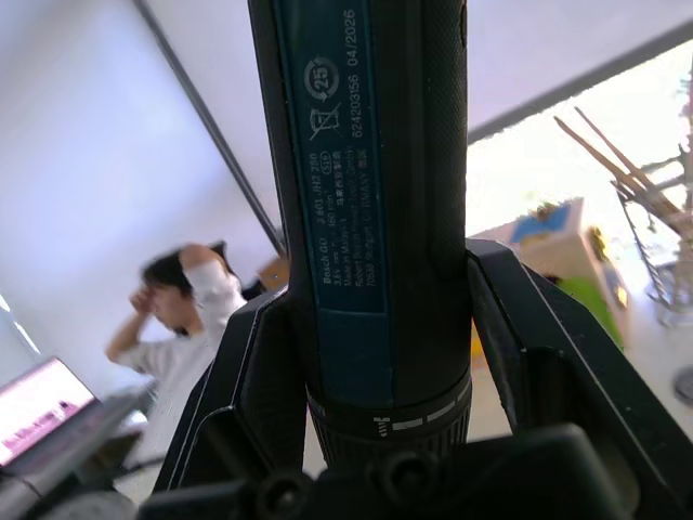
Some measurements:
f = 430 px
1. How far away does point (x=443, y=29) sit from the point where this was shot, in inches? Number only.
2.5
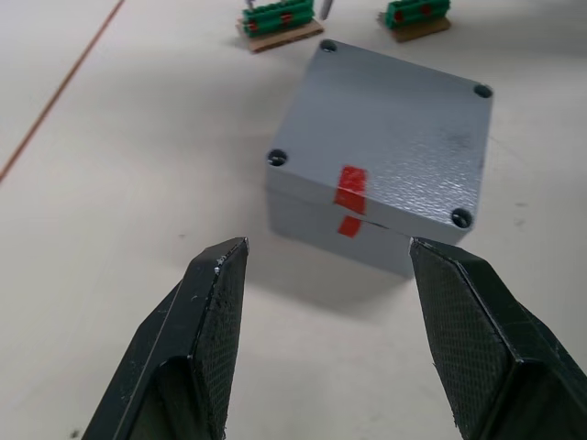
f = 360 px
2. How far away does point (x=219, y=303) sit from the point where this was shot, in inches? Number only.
2.7
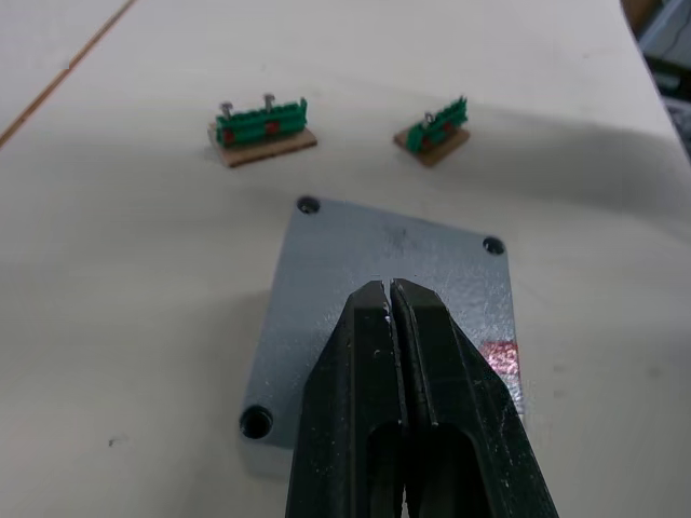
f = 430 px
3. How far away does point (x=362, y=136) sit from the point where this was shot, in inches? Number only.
9.6
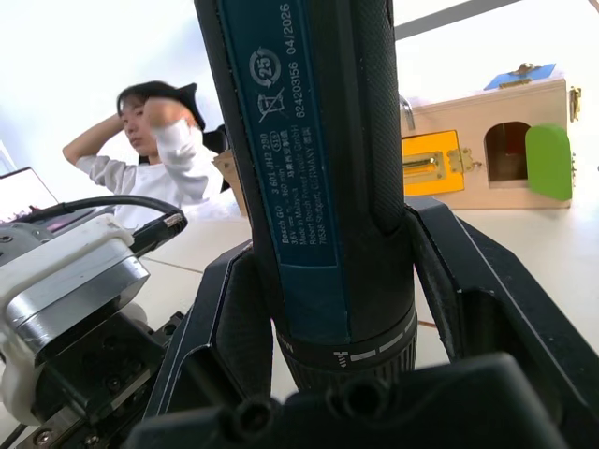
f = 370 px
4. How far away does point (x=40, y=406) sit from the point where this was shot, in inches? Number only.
5.2
